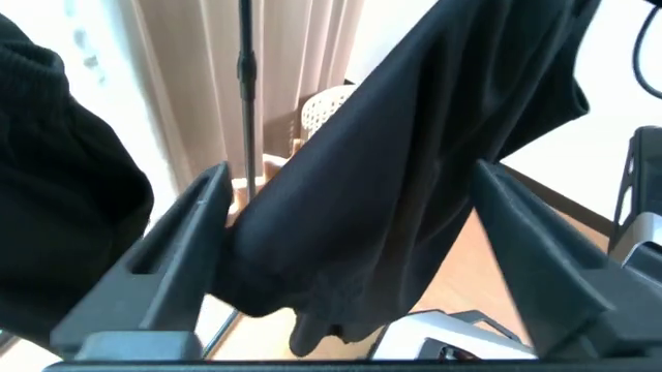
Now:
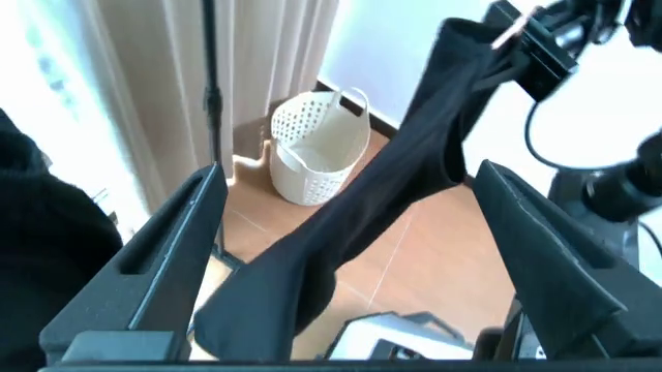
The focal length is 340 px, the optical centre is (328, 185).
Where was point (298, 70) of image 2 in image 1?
[327, 65]
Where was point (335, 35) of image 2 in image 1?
[363, 29]
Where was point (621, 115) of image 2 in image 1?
out of view
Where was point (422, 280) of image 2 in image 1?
[466, 279]
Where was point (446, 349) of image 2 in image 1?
[497, 350]
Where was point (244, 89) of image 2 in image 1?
[274, 81]
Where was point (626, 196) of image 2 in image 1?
out of view
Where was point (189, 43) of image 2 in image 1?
[220, 27]
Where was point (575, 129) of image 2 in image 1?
[632, 109]
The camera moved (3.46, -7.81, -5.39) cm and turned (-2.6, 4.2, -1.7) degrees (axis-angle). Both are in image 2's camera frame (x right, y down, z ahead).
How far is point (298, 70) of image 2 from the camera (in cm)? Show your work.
In image 1: (327, 65)
Lens distortion: small
Corrected for the turn = (327, 65) rotated by (2.6, -4.2, 1.7) degrees = (306, 47)
Disparity in y = 47 − 70 = -23 px
Pixels from centre = 47 − 185 = -138 px
Depth = (focal length × move down − pixels from centre × move ahead) ÷ disparity = (340 × (-7.81) − (-138) × (-5.39)) ÷ (-23) = (-2655.4 − 743.82) ÷ (-23) = -3399.22 ÷ (-23) = 147.8 cm
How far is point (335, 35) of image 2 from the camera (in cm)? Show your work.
In image 1: (363, 29)
Lens distortion: small
Corrected for the turn = (363, 29) rotated by (2.6, -4.2, 1.7) degrees = (343, 12)
Disparity in y = 12 − 35 = -23 px
Pixels from centre = 12 − 185 = -173 px
Depth = (focal length × move down − pixels from centre × move ahead) ÷ disparity = (340 × (-7.81) − (-173) × (-5.39)) ÷ (-23) = (-2655.4 − 932.47) ÷ (-23) = -3587.87 ÷ (-23) = 156.0 cm
